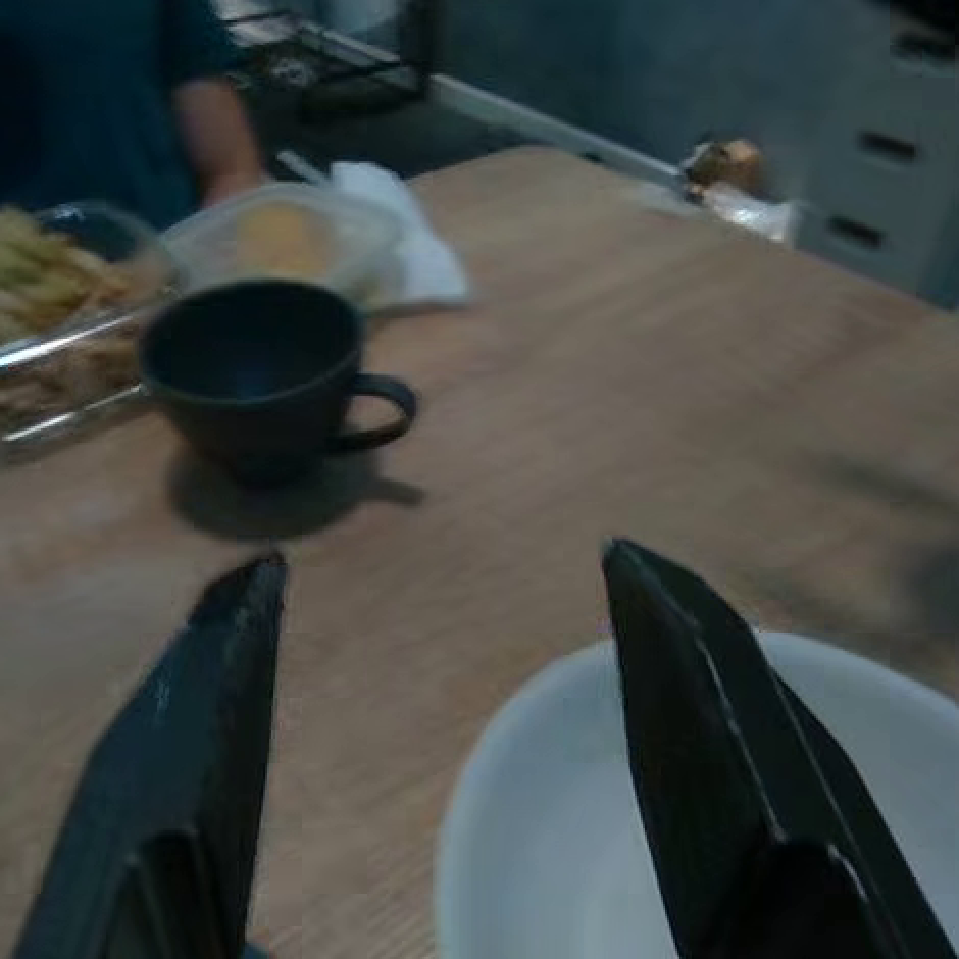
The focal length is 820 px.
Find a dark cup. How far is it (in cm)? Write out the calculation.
Position in the image: (251, 366)
Edges: (187, 442), (358, 319)
Span in the image = sqrt((358 - 187)^2 + (442 - 319)^2) = 211 px
Physical span ≈ 9.2 cm
Distance from the camera = focal length * physical span / span in the image = 820 * 9.2 / 211 = 35.8 cm
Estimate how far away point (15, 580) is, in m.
0.343
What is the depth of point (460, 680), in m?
0.298
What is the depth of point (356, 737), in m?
0.282
